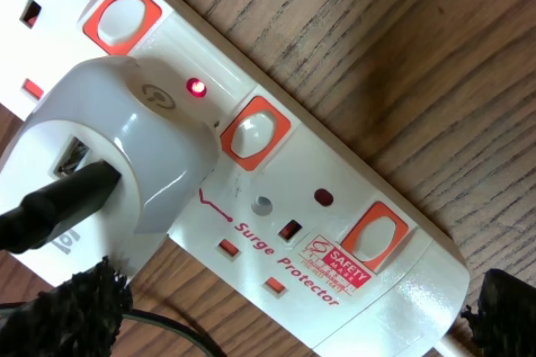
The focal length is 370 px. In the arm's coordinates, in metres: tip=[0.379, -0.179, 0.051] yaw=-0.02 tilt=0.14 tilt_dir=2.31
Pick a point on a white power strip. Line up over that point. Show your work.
White power strip: at (301, 228)
Where the gripper would land: (313, 226)
Error right in the image ~ -0.004 m
Error up in the image ~ -0.001 m
Image right, in the arm's axes = (cos(yaw), sin(yaw)) = (cos(-0.02), sin(-0.02)) = (1.000, -0.020)
Image up, in the arm's axes = (-sin(yaw), cos(yaw)) = (0.020, 1.000)
Move = error right * image right + error up * image up = -0.004 * (1.000, -0.020) + (-0.001) * (0.020, 1.000) = (-0.004, -0.001) m
Target = tip + move = (0.379, -0.179) + (-0.004, -0.001) = (0.375, -0.180) m
Distance to move = sqrt((-0.004)**2 + (-0.001)**2) = 0.004 m
Already lined up (within 0.02 m)? 0.004 < 0.02, so yes
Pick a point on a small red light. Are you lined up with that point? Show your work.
Small red light: at (196, 86)
Where the gripper would land: (313, 226)
Error right in the image ~ -0.038 m
Error up in the image ~ 0.046 m
Image right, in the arm's axes = (cos(yaw), sin(yaw)) = (cos(-0.02), sin(-0.02)) = (1.000, -0.020)
Image up, in the arm's axes = (-sin(yaw), cos(yaw)) = (0.020, 1.000)
Move = error right * image right + error up * image up = -0.038 * (1.000, -0.020) + 0.046 * (0.020, 1.000) = (-0.037, 0.047) m
Target = tip + move = (0.379, -0.179) + (-0.037, 0.047) = (0.342, -0.132) m
Distance to move = sqrt((-0.037)**2 + 0.047**2) = 0.060 m
Lined up (within 0.02 m)? 0.060 >= 0.02, so no
